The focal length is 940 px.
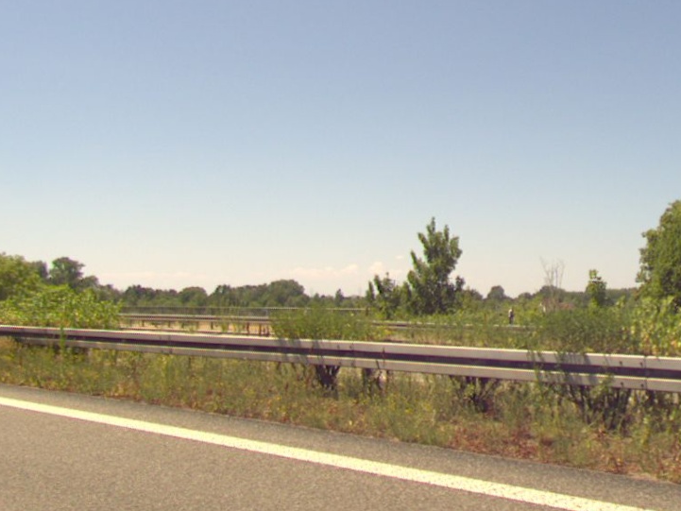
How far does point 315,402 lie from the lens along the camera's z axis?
10181 millimetres

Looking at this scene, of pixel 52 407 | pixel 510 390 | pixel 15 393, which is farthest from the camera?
pixel 15 393

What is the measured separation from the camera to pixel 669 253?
115 ft

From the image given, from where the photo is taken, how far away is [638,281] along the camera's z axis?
4013cm

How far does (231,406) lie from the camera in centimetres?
1125

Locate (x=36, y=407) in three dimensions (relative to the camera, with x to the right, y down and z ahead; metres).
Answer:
(-3.69, 1.83, 12.29)

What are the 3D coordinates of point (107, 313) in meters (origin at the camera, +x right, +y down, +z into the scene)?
(-4.01, 0.99, 17.34)

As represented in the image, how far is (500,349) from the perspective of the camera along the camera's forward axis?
956cm

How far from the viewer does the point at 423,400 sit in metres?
10.7

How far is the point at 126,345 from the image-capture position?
15.2 meters

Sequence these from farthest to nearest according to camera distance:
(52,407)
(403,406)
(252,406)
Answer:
(52,407) > (252,406) > (403,406)

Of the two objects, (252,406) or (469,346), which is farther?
(252,406)

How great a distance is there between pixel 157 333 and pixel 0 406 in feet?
13.1

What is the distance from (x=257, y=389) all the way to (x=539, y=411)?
12.9ft

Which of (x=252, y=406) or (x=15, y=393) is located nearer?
(x=252, y=406)

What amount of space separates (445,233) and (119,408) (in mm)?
35252

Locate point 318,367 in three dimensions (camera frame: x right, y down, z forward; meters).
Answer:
(-0.23, 1.38, 12.06)

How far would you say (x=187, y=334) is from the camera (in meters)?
15.6

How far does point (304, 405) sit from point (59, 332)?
24.3ft

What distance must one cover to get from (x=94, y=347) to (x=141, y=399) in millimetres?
3549

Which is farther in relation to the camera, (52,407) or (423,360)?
(52,407)

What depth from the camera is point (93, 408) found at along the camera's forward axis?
11.9 metres

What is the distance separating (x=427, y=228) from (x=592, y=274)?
11.4 meters
